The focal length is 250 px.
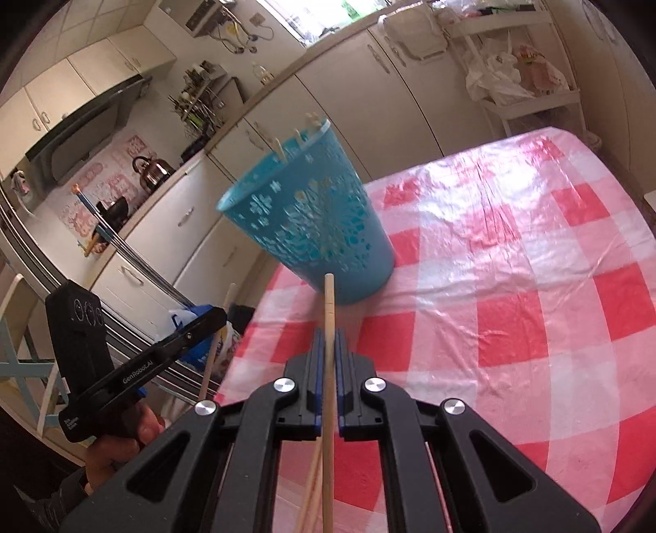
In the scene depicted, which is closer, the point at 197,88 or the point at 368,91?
the point at 368,91

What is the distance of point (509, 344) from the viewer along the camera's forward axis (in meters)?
0.140

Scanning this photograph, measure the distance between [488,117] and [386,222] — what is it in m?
0.772

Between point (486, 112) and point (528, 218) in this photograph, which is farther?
point (486, 112)

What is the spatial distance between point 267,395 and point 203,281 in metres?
1.264

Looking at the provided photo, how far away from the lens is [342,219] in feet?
0.657

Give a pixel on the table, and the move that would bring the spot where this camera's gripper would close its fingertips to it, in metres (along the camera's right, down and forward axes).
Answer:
[512, 287], offset (0.145, -0.027, 0.034)

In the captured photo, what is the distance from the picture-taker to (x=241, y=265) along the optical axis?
137.3 cm

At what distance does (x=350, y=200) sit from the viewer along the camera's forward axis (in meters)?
0.200

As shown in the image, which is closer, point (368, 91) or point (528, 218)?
point (528, 218)

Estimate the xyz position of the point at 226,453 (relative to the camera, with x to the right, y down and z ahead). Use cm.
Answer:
(-3.3, 5.7, 6.1)

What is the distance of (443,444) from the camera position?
0.056m

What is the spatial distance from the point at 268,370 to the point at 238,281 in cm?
116.5

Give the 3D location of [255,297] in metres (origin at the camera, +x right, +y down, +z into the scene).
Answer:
(-0.412, 0.123, 1.351)

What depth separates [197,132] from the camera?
1.521 metres

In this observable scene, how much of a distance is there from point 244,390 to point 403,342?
0.192m

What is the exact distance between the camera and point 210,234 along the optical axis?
1239mm

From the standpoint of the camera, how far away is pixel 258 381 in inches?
10.37
